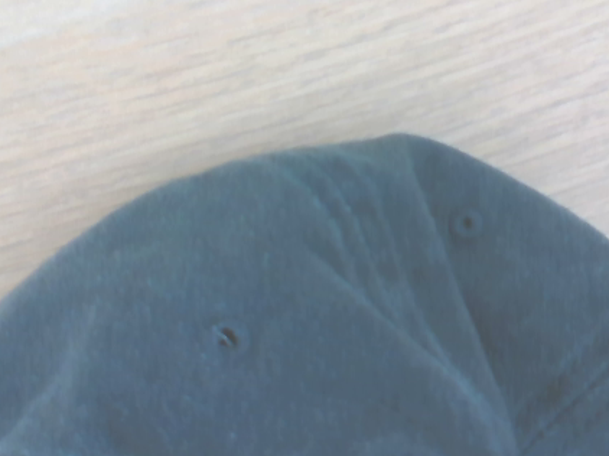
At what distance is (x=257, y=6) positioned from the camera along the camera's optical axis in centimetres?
22.5

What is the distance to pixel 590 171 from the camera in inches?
8.68

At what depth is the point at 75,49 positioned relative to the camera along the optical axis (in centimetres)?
22.4

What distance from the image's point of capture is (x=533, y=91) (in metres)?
0.222

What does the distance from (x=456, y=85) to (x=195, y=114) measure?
6.7 centimetres

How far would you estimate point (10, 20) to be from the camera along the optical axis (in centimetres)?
22.5

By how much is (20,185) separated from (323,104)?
0.078 meters

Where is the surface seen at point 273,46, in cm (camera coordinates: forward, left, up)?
(22.4, 0.8, 4.7)

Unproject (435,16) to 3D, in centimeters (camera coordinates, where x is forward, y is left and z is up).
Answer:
(22.4, -3.4, 5.5)

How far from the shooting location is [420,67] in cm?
22.3

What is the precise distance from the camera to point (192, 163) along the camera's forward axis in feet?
0.727

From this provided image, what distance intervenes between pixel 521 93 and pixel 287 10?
0.064 meters

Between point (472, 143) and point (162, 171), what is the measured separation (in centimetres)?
7.9

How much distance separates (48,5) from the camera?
225mm

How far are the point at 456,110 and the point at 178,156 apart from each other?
0.072 metres

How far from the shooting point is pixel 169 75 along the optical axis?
22.3cm

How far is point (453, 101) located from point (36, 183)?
107mm

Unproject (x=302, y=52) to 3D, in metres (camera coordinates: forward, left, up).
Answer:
(0.224, 0.001, 0.045)
